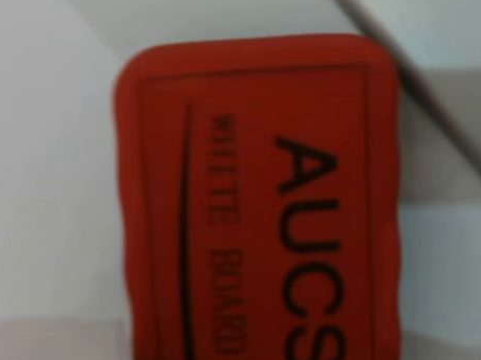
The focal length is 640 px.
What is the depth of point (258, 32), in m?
0.144
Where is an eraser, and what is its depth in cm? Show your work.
Location: (262, 250)
Edge pixels: (124, 261), (400, 257)
Apparent size = √((400 − 124)² + (261 − 257)²) = 276 px
Physical size ≈ 5.8 cm
Distance from the camera = focal length × physical size / apparent size = 640 × 5.8 / 276 = 13.4 cm
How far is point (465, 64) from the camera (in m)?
0.152
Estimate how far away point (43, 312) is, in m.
0.156
